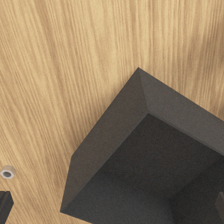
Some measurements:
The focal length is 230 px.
**Question:** Looking down the gripper's axis, how far ahead of the tips is the nut? I need it in centimetres.
**Answer:** Looks like 15.0 cm.

**Question:** Looking down the gripper's axis, how far ahead of the tips is the bin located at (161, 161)? I need it in centimetres.
**Answer:** Looks like 15.7 cm.

**Question:** Figure out whether the nut lies left or right of the hand.
**Answer:** Left, that's it.

**Question:** In the photo, does the bin appear to the left of the hand? Reply YES or NO.
**Answer:** NO.

